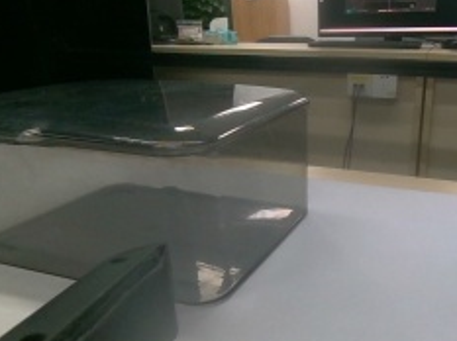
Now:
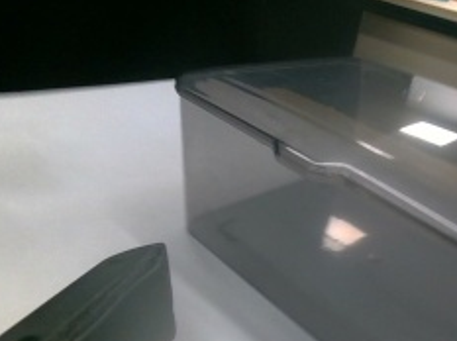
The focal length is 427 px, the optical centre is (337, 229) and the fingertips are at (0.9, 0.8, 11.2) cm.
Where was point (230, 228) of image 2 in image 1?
[9, 241]
